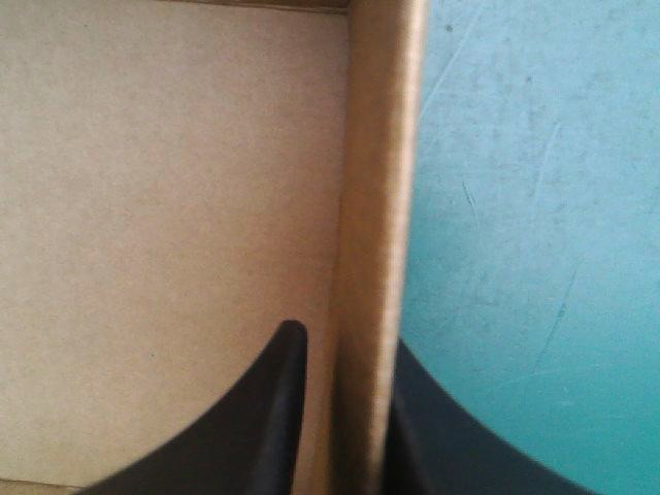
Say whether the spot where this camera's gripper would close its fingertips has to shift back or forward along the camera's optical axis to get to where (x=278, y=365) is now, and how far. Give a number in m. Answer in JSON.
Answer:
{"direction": "back", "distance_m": 0.027}

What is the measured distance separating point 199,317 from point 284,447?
0.369 feet

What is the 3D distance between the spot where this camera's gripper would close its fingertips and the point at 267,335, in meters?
0.069

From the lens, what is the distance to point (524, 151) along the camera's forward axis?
0.176 meters

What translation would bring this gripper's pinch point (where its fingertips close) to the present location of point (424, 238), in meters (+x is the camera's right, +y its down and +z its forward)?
(0.033, -0.027, 0.060)

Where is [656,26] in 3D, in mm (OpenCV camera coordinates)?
(107, -64, 167)

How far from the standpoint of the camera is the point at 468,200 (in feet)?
0.589

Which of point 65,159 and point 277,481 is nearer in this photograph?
point 277,481

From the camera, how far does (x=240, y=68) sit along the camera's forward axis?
0.169m

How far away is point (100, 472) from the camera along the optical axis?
0.199m

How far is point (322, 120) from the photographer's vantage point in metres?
0.172

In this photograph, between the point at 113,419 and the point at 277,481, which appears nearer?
the point at 277,481

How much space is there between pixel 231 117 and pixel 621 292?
0.495 feet

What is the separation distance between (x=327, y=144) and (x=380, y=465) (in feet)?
0.367

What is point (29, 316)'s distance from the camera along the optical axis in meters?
0.187

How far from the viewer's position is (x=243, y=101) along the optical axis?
171mm

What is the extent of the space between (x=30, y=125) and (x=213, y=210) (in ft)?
0.220

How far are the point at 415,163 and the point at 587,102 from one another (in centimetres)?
6.0

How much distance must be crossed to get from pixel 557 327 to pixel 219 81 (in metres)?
0.148

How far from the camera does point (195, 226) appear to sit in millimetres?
180

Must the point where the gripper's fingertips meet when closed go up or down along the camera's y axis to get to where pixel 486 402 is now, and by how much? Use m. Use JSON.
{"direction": "down", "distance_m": 0.036}

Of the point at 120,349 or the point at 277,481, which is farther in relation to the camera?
the point at 120,349

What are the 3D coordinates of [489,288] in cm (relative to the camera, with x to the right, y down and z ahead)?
(5.8, 2.4, 18.5)

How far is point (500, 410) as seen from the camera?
0.194m

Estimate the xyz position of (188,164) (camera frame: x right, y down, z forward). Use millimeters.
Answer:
(-48, -20, 175)
